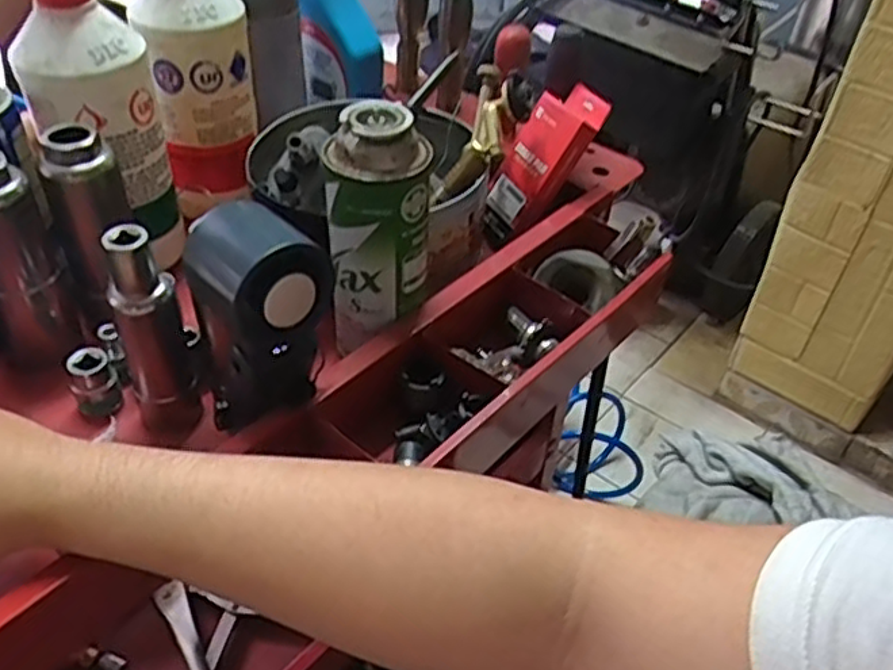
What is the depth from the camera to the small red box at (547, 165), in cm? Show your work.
Opposite edges: (589, 90), (489, 241)
Actual size parallel to the image plane ≈ 15.3 cm
Size in pixels = √((589 − 489)² + (241 − 90)²) = 181 px
Focal length ≈ 780 px
Distance = focal length × actual size / size in pixels = 780 × 15.3 / 181 = 65.9 cm
